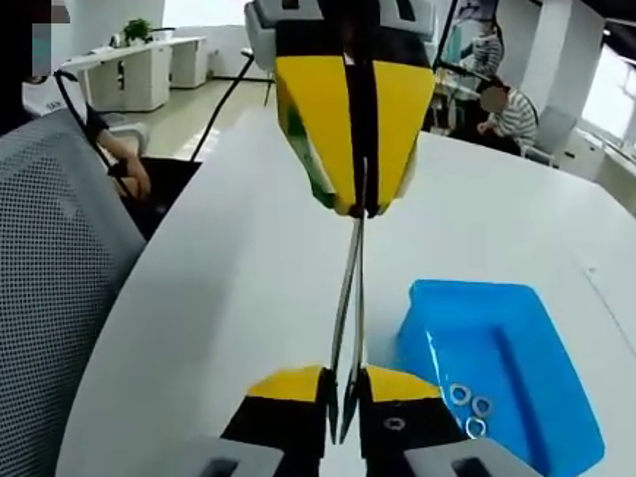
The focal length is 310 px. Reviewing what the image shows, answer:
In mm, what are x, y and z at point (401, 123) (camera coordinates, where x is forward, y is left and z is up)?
(80, -23, 32)

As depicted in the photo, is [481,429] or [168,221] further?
[168,221]

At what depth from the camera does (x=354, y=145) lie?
0.266 ft

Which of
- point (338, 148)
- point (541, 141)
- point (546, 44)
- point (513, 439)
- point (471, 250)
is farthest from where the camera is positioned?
point (546, 44)

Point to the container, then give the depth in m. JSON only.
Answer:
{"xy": [521, 346], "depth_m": 0.213}

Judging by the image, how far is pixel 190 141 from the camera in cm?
221.9

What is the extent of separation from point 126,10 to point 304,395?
17.212ft

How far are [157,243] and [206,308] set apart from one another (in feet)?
0.324

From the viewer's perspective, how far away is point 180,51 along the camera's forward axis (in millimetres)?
3133

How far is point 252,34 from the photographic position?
0.096 meters

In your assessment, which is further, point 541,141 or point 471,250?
point 541,141

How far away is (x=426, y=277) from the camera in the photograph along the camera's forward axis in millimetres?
296

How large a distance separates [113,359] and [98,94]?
3829 mm

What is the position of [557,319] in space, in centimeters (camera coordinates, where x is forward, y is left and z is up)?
(26.0, -26.4, -9.5)

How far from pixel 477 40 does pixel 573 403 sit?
2.021m

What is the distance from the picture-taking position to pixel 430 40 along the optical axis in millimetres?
94

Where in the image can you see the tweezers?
[348, 296]

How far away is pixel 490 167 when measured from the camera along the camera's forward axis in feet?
1.959

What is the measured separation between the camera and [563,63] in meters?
2.436
